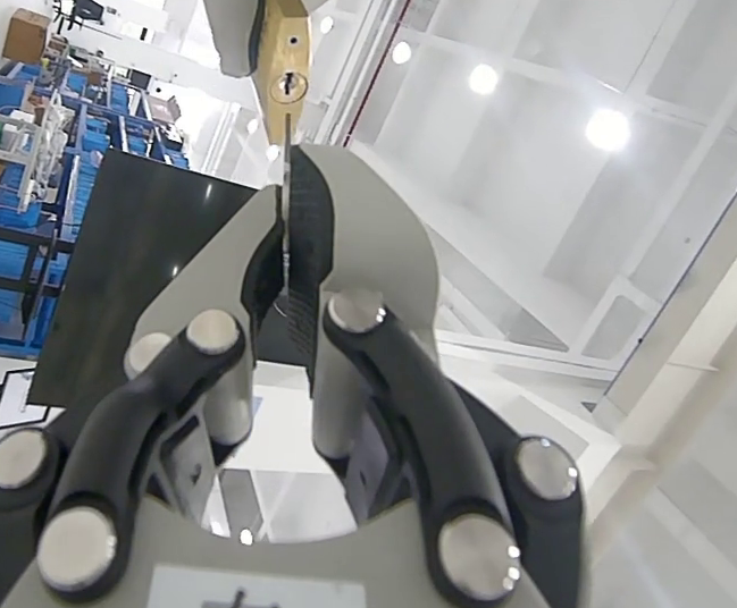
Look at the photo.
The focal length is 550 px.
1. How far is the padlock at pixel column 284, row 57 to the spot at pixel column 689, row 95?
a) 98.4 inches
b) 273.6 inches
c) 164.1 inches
c
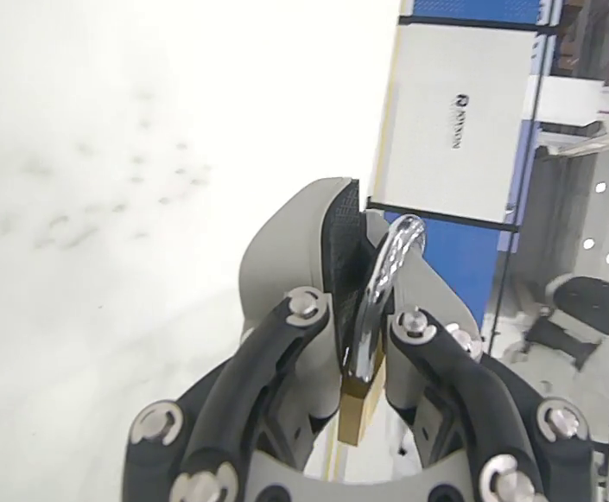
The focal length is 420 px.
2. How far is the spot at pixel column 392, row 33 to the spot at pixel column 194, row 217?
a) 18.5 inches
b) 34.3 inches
a
